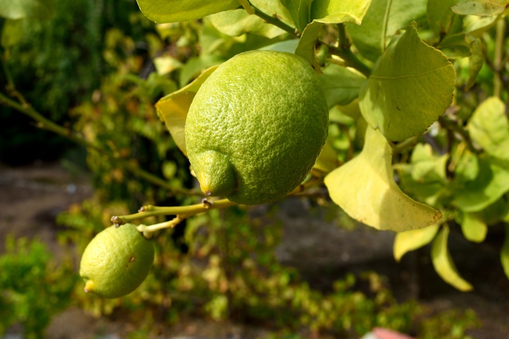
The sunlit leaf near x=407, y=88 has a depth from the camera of 35 cm.
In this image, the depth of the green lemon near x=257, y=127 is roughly 32 cm.
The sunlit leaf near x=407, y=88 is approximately 5 cm in width.
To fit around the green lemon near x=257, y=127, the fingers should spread 7 cm.
